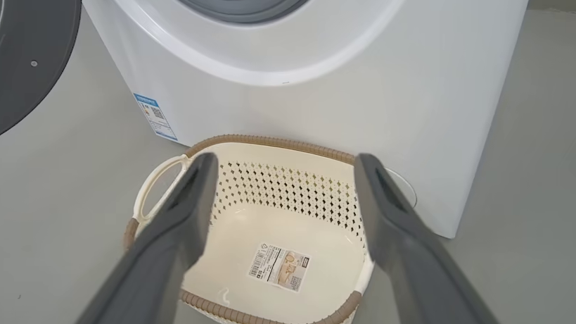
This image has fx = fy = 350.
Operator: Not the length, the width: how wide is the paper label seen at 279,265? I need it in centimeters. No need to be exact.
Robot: Close to 5 cm.
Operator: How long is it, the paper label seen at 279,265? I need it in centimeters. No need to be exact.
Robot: 8 cm.
